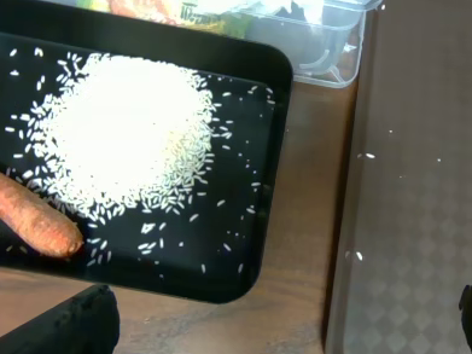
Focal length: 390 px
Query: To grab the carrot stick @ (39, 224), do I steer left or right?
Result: left
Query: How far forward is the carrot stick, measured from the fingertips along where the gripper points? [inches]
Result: 5.4 inches
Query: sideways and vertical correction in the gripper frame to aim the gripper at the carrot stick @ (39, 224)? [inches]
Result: left 6.3 inches, then down 2.8 inches
